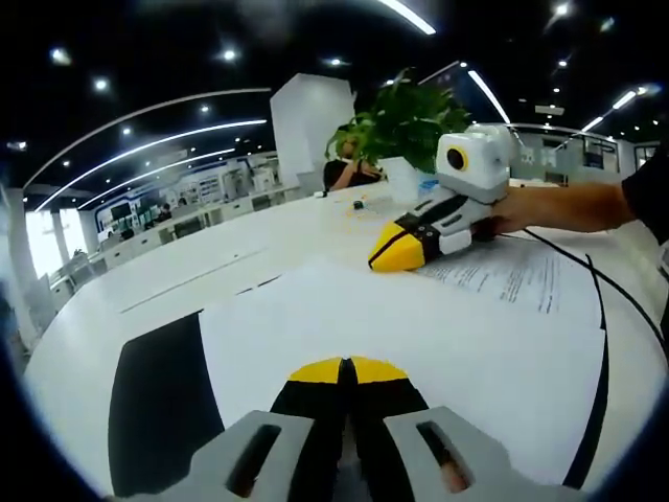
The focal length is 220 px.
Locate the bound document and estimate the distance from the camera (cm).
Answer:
[439,335], 13.1 cm

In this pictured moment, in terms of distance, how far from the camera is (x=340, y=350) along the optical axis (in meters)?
0.135

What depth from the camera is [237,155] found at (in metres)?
4.639

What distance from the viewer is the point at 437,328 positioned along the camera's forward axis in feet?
0.448

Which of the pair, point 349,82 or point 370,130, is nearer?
point 370,130

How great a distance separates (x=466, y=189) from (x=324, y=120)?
332.7 centimetres

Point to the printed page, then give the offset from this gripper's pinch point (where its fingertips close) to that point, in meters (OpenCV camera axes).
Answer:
(513,277), offset (0.161, -0.030, 0.040)

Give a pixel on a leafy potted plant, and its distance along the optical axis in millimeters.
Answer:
(402, 120), 431 millimeters

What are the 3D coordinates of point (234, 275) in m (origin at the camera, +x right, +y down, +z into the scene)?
(-0.153, 0.028, 0.283)

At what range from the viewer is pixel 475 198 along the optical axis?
19.5cm

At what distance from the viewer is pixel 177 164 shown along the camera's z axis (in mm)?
3815

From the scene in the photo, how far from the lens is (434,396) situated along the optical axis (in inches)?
3.55

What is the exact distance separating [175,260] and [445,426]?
1.866 feet

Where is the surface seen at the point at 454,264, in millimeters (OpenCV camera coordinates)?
(113, 9, 212)

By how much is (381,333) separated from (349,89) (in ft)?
13.465

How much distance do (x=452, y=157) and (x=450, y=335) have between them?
169 mm

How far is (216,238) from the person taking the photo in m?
0.539

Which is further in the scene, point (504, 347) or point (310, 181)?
point (310, 181)

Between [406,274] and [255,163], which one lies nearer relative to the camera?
[406,274]

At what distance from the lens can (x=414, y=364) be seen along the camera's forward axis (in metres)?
0.114

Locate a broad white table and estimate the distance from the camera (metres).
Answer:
[208,261], 0.364 metres
